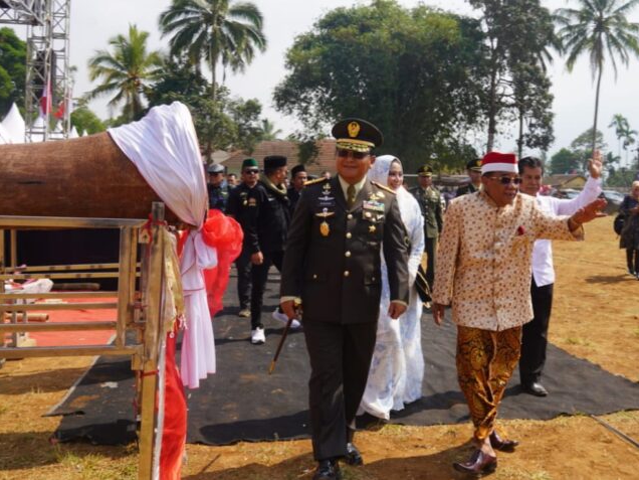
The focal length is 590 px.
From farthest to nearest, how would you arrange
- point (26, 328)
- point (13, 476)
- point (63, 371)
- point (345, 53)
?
point (345, 53), point (63, 371), point (13, 476), point (26, 328)

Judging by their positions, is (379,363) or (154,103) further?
(154,103)

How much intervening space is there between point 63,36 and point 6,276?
20.0 metres

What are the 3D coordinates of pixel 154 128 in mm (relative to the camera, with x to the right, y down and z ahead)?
(-730, -493, 2613)

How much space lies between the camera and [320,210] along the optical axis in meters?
3.19

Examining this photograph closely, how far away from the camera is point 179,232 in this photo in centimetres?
331

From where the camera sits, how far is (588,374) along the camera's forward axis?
16.3ft

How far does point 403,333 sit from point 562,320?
13.2 ft

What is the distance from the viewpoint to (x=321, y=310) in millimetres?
3139

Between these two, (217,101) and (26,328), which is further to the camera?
(217,101)

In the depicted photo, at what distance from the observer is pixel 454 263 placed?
11.2 feet

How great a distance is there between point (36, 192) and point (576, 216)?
265 cm

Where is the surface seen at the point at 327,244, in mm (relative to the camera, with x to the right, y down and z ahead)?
(40, 22, 3174)

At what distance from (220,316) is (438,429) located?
11.8ft

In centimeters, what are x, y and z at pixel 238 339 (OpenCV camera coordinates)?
(-80, 99, 587)

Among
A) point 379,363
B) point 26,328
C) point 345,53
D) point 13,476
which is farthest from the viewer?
point 345,53

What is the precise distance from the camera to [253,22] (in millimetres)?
28235

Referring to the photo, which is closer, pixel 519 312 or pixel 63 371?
pixel 519 312

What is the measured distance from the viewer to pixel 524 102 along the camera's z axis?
93.4 feet

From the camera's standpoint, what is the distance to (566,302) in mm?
8664

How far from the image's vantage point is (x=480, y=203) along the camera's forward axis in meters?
3.38

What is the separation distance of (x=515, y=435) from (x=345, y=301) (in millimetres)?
1585

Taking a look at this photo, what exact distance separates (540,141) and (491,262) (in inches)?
1134
